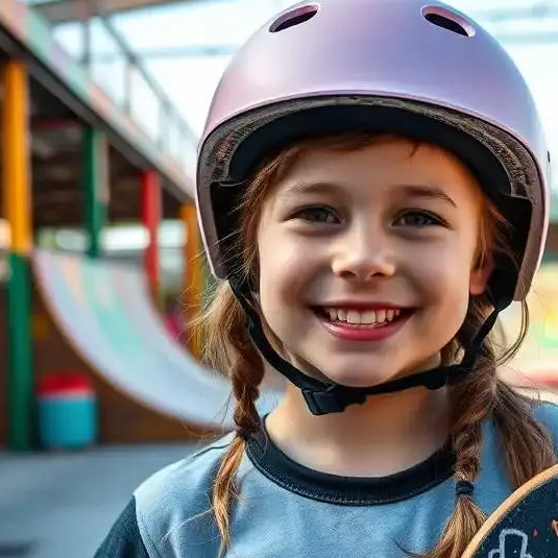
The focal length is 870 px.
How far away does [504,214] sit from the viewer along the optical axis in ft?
4.18

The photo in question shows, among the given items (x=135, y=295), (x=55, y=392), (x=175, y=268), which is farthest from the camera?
(x=175, y=268)

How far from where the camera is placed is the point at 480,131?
1.12m

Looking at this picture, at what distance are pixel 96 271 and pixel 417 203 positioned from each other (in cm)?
959

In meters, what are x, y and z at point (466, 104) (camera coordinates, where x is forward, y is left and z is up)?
(1.09, -0.24, 0.22)

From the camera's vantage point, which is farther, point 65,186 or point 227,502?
point 65,186

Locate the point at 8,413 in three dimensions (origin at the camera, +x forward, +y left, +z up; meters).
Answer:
(8.39, 2.51, -1.26)

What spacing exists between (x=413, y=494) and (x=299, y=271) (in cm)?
30

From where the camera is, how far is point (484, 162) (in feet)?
3.76

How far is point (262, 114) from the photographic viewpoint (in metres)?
1.15

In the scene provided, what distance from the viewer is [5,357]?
8399 mm

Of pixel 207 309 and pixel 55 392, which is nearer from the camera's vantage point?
pixel 207 309

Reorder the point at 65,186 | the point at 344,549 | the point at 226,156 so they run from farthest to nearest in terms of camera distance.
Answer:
the point at 65,186
the point at 226,156
the point at 344,549

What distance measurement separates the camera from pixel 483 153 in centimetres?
114

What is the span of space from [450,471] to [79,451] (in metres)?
7.27

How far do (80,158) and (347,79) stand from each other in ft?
45.6

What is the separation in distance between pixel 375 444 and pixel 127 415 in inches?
294

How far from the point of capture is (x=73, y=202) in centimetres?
1938

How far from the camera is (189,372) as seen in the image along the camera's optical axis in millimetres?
10729

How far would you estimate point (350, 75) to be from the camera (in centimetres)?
108

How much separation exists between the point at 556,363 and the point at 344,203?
17.8 metres

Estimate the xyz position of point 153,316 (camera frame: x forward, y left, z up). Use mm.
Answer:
(11724, 1639, -502)

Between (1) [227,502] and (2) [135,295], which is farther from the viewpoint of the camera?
(2) [135,295]
